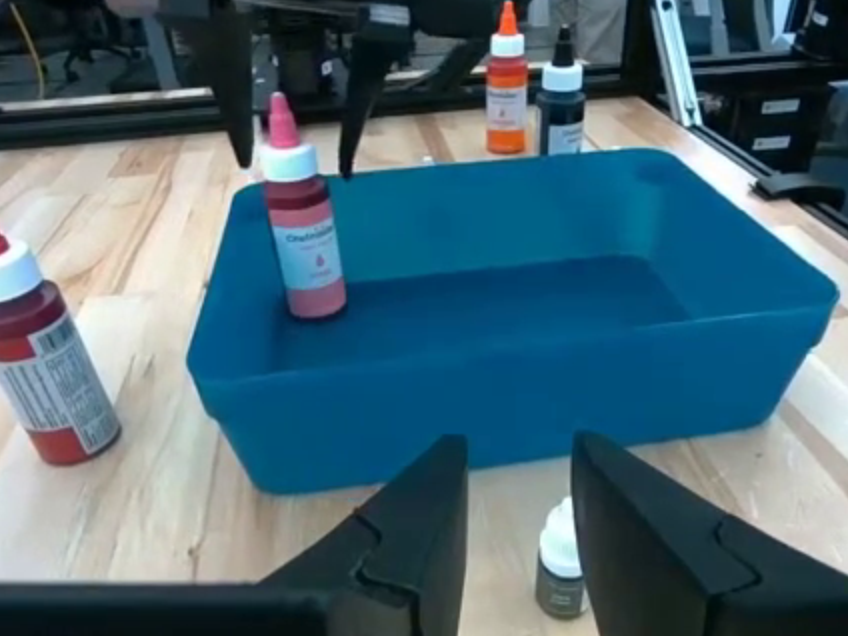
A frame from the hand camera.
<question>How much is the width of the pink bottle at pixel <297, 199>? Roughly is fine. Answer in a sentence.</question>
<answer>For the pink bottle at pixel <297, 199>, the width is 30 mm.</answer>
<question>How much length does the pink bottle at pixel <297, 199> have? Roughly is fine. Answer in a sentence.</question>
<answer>The span of the pink bottle at pixel <297, 199> along its longest direction is 118 mm.</answer>
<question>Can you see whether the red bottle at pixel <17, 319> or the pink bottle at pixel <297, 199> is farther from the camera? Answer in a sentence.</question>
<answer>Measured from the camera, the farther of the red bottle at pixel <17, 319> and the pink bottle at pixel <297, 199> is the pink bottle.</answer>
